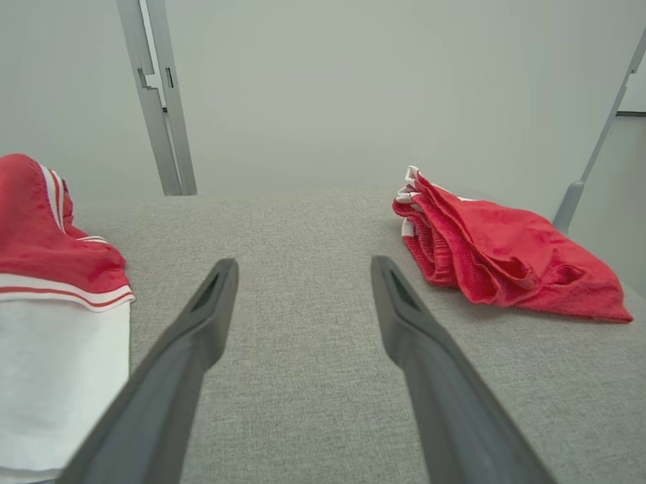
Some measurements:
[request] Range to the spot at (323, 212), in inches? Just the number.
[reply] 15.9
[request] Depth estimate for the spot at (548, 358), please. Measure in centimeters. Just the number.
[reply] 24.3
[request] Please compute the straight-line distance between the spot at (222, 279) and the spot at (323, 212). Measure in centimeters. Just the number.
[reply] 31.3
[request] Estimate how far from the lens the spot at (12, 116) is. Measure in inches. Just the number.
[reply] 23.6
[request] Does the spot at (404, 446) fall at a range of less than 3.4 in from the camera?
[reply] No
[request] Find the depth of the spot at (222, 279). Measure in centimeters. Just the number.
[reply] 9.5
